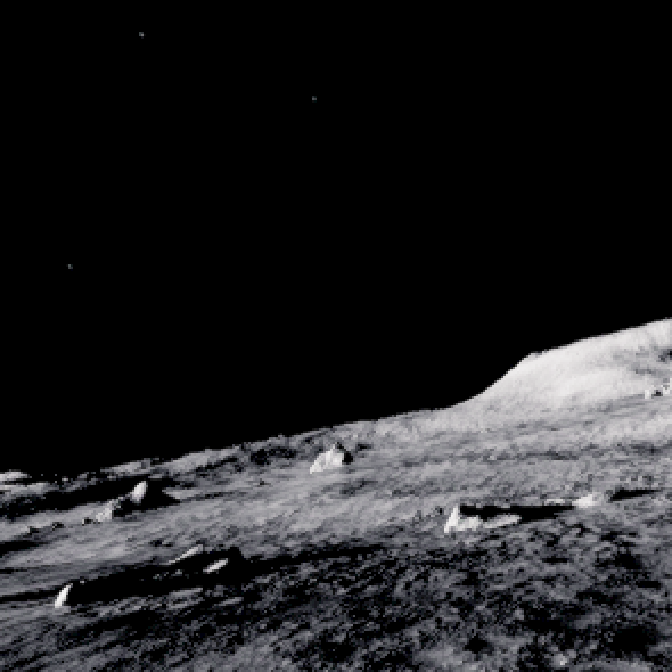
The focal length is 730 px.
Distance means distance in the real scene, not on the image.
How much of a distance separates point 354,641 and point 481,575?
6.07m

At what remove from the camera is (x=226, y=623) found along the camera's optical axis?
13.6m

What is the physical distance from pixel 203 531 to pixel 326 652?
58.4 m

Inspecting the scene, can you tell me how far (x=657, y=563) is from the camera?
13.1m

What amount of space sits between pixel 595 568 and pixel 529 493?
3074 centimetres

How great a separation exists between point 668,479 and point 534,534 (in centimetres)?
1609

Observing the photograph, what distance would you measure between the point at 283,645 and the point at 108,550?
6144cm

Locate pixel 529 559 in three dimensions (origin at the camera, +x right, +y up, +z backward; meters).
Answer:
(4.82, -5.62, -16.93)

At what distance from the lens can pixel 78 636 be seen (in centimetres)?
1467

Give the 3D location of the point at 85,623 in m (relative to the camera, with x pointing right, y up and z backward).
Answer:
(-5.69, -6.75, -16.70)

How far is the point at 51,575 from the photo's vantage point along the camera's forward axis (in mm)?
42533

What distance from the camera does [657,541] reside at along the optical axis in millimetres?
17055

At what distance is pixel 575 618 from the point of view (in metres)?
9.14

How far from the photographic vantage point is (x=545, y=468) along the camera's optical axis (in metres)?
56.1

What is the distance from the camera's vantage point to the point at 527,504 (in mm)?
38265

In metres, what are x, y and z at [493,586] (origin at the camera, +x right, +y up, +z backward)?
(3.06, -4.92, -13.23)

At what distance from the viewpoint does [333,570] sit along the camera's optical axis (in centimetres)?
2112

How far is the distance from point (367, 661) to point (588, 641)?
8.95ft
